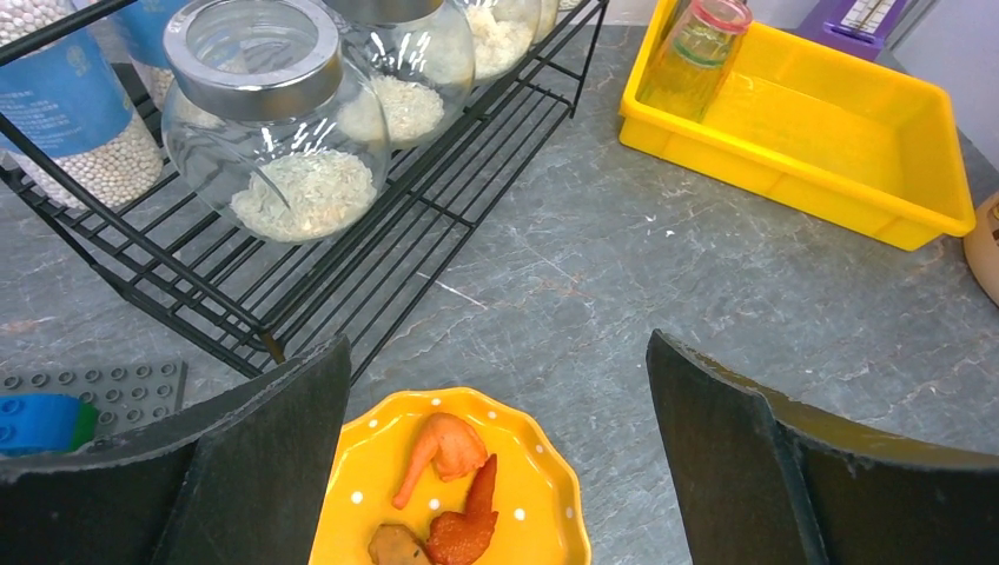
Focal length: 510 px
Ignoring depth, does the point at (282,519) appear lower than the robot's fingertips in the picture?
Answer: Yes.
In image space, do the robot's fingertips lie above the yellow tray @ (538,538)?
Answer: Yes.
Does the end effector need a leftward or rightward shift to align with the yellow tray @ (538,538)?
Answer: Right, as far as I can tell.
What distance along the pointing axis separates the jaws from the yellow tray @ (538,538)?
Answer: Around 0.6 centimetres to go.
